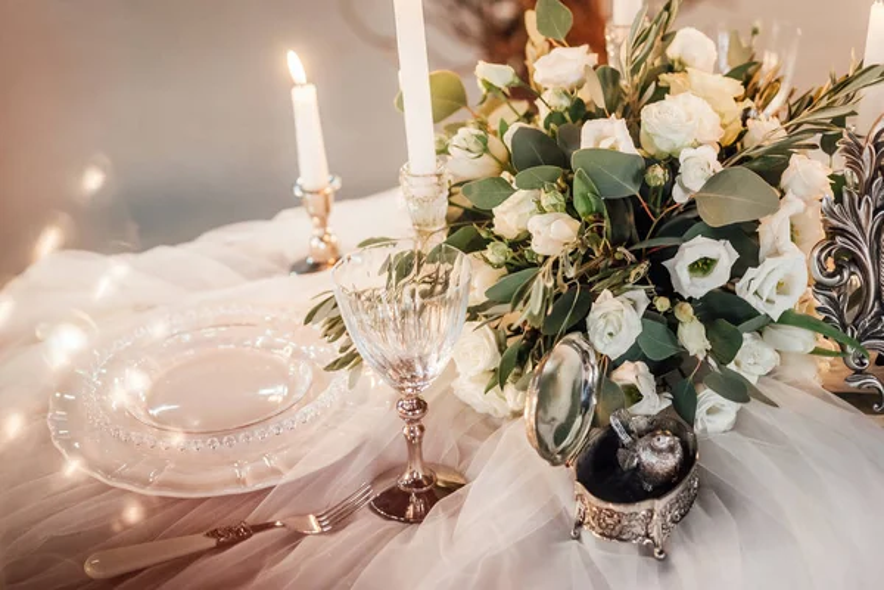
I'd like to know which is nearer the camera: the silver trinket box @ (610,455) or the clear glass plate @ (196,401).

The silver trinket box is closer.

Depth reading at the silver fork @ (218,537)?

Roughly 81.7 cm from the viewpoint.

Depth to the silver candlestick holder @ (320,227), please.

The silver candlestick holder @ (320,227) sits about 122.9 cm away.

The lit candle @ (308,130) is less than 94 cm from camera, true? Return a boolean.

False

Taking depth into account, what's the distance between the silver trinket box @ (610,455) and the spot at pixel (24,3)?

Roughly 92.6 cm in a straight line.

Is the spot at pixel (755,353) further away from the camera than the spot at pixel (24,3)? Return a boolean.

False

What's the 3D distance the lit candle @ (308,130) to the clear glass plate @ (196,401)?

Looks like 34.6 cm.

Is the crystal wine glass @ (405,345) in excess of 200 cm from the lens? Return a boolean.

False

